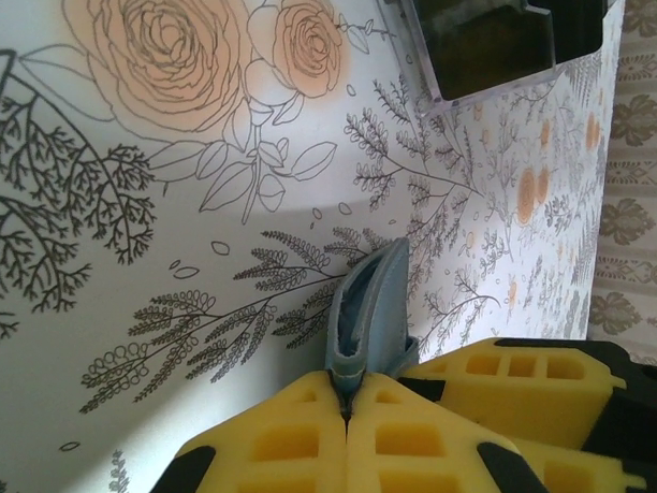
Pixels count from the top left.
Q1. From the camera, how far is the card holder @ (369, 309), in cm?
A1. roughly 10.4cm

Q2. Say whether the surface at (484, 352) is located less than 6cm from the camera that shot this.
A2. no

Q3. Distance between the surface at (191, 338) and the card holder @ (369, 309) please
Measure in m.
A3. roughly 0.043m

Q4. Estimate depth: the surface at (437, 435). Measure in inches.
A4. roughly 2.7in

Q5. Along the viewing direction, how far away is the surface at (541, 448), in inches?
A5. roughly 4.0in

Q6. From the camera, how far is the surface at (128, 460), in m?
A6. roughly 0.090m

